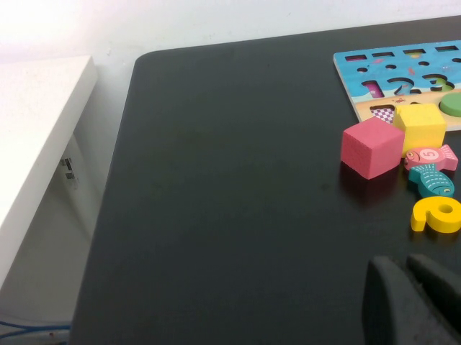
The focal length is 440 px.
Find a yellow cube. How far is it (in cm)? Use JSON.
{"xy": [421, 121], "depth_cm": 39.6}
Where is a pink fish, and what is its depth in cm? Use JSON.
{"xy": [420, 156], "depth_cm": 39.6}
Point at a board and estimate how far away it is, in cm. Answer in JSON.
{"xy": [383, 78], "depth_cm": 52.5}
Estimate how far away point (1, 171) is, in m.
0.422
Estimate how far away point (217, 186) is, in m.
0.403
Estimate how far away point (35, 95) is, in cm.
54.5
